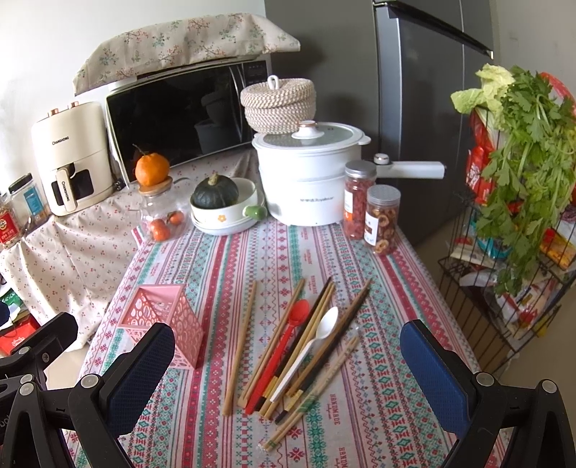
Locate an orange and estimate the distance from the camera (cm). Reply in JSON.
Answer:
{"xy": [152, 170], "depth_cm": 51.3}

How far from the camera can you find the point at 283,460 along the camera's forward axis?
21.6 cm

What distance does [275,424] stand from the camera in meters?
0.256

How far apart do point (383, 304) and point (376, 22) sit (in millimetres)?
670

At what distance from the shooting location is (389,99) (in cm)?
58.0

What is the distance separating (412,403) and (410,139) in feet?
2.114

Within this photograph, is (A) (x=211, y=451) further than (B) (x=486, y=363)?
No

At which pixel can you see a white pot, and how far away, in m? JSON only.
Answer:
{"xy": [310, 173], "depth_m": 0.481}

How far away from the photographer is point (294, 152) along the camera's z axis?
0.458 m

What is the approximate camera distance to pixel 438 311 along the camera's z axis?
351mm

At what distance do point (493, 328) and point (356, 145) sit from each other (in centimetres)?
48.4

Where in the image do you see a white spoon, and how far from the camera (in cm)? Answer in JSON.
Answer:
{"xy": [325, 324], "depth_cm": 36.5}

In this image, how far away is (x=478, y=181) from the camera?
405 mm

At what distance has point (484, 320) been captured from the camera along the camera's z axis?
1.476 feet

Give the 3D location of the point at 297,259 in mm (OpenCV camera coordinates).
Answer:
(15, 31, 498)

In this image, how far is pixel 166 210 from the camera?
59.2 cm

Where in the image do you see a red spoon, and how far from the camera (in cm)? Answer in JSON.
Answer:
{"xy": [284, 342], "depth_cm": 34.5}

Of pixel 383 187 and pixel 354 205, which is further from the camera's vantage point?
pixel 354 205

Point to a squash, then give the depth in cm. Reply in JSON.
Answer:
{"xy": [220, 202], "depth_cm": 54.1}

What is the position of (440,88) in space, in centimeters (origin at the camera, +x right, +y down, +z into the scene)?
(47.2, -47.9, 62.6)

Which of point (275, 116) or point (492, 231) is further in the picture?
point (275, 116)

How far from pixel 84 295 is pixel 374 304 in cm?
79.1
